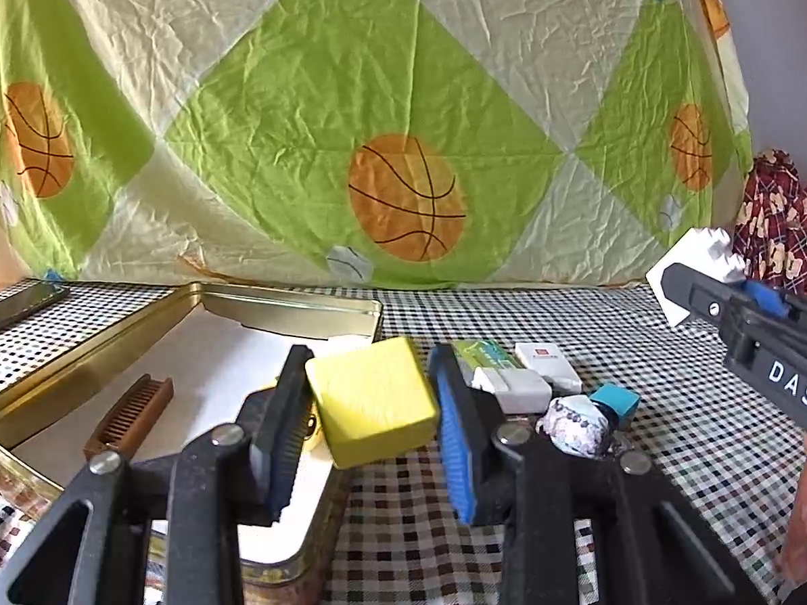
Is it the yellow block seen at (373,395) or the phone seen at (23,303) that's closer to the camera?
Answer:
That's the yellow block.
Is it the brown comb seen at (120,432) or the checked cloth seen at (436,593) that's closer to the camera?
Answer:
That's the checked cloth.
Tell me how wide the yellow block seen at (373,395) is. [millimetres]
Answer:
It's about 28 mm across.
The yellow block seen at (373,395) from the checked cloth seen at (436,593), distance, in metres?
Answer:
Estimated: 0.124 m.
